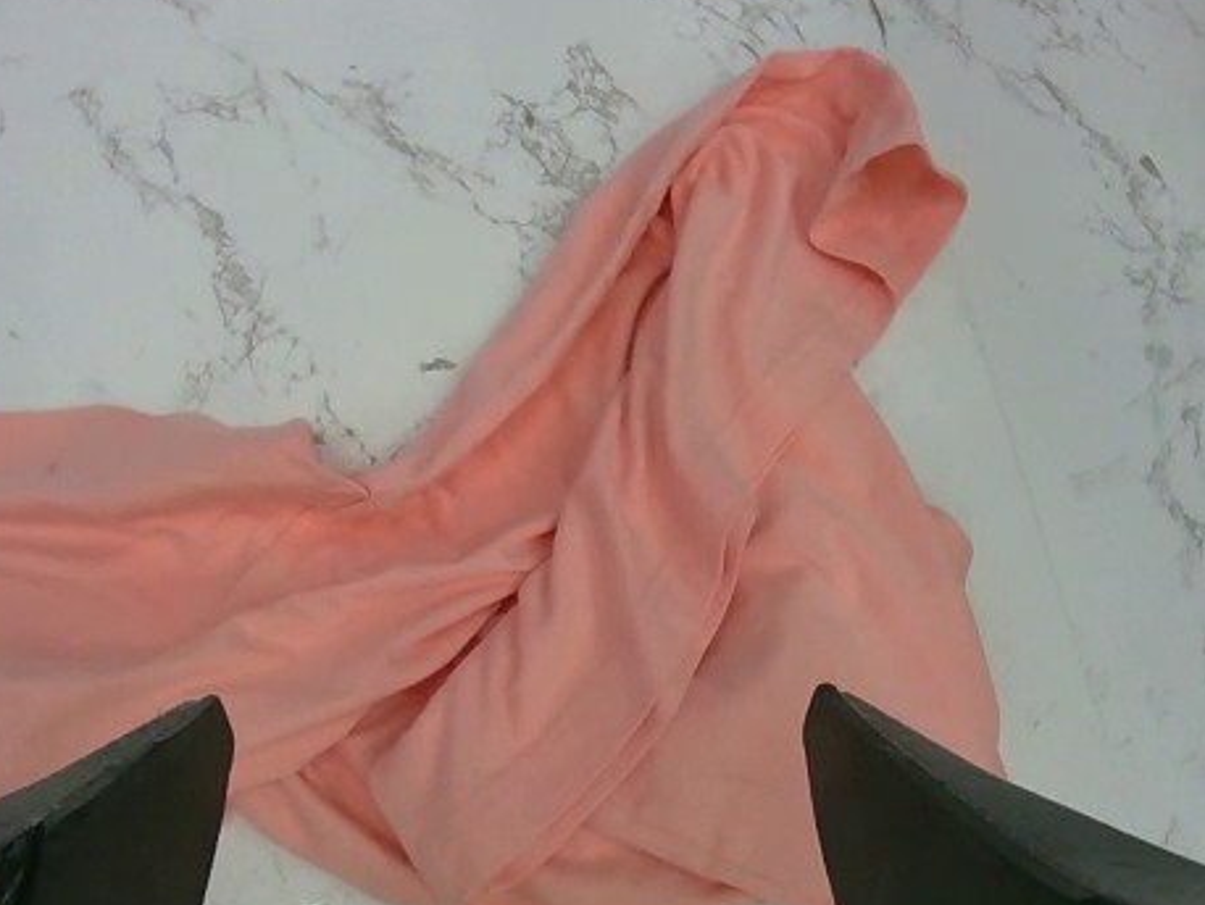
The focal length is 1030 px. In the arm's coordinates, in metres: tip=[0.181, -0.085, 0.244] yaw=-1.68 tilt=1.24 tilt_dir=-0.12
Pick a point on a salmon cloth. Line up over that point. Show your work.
Salmon cloth: at (514, 659)
Spot straight below the gripper: (492, 873)
Gap right in the image ~ 0.007 m
Gap up in the image ~ 0.073 m
Image right, in the arm's axes = (cos(yaw), sin(yaw)) = (cos(-1.68), sin(-1.68)) = (-0.109, -0.994)
Image up, in the arm's axes = (-sin(yaw), cos(yaw)) = (0.994, -0.109)
Move = gap right * image right + gap up * image up = 0.007 * (-0.109, -0.994) + 0.073 * (0.994, -0.109) = (0.072, -0.015) m
Goal = tip + move = (0.181, -0.085) + (0.072, -0.015) = (0.253, -0.100) m
Length of the move = sqrt(0.072**2 + (-0.015)**2) = 0.074 m
Lined up before moving (within 0.02 m)? 0.074 >= 0.02, so no
